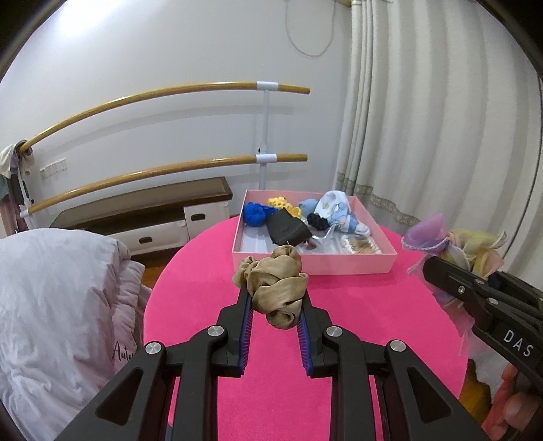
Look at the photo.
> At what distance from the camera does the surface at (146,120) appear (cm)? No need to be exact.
108 cm
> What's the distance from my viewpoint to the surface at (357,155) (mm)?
1353 mm
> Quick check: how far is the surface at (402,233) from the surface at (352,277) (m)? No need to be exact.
1.09 m
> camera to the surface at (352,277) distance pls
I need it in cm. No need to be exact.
35 cm
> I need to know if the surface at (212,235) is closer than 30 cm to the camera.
no
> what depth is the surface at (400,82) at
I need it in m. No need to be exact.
0.82 m
